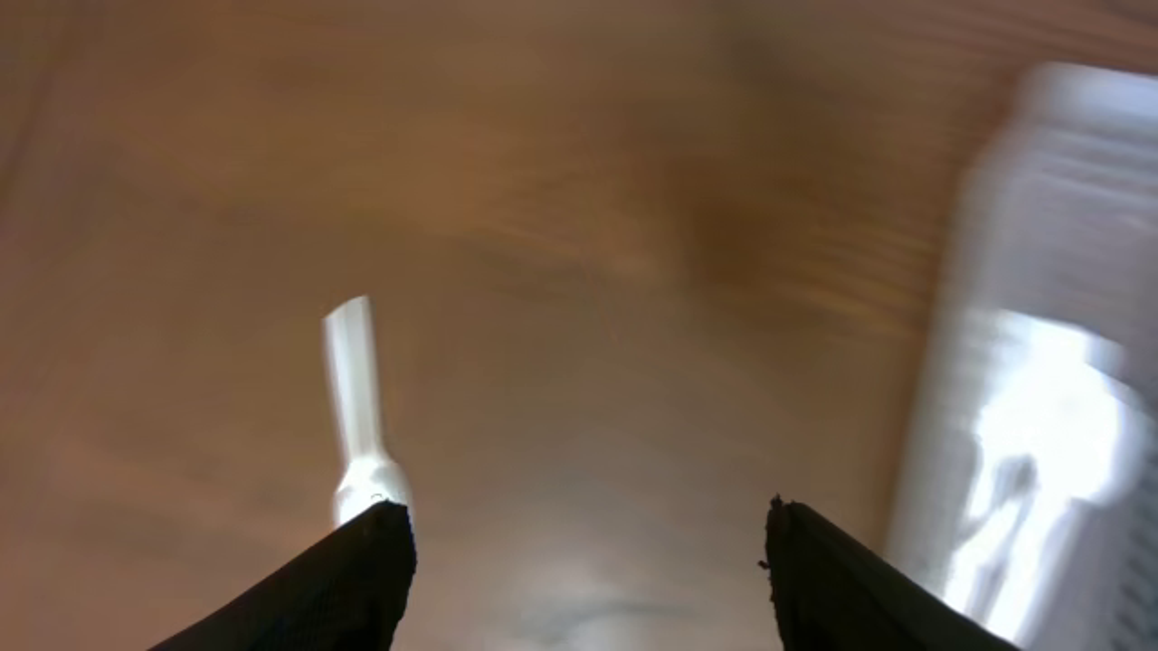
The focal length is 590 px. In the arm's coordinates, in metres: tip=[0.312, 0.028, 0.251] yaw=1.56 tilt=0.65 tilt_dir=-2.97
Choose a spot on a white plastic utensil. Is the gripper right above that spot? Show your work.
White plastic utensil: at (371, 485)
Going straight down, the gripper lands at: (638, 463)
Gap right in the image ≈ -0.169 m
Gap up in the image ≈ -0.017 m
Image right, in the arm's axes = (cos(yaw), sin(yaw)) = (cos(1.56), sin(1.56)) = (0.011, 1.000)
Image up, in the arm's axes = (-sin(yaw), cos(yaw)) = (-1.000, 0.011)
Move = gap right · image right + gap up · image up = -0.169 · (0.011, 1.000) + (-0.017) · (-1.000, 0.011) = (0.015, -0.169) m
Target = tip + move = (0.312, 0.028) + (0.015, -0.169) = (0.327, -0.141) m
Length of the move = √(0.015² + (-0.169)²) = 0.170 m
Lined up (within 0.02 m)? 0.170 ≥ 0.02, so no
